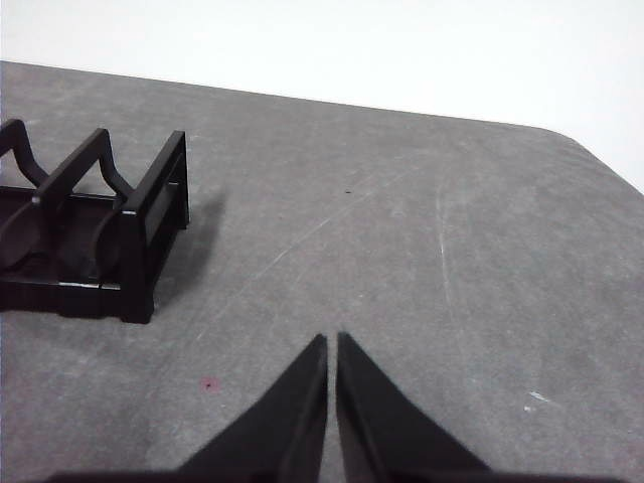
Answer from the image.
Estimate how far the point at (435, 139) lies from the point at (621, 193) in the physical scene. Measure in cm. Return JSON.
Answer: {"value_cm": 23.4}
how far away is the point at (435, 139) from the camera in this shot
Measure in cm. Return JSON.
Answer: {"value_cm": 62.2}
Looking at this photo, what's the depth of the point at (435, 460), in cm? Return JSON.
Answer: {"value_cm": 6.8}
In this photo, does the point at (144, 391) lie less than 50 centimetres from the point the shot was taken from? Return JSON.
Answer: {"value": true}
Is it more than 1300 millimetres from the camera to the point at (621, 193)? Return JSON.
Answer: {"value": false}
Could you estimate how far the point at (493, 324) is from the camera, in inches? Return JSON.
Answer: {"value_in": 12.5}
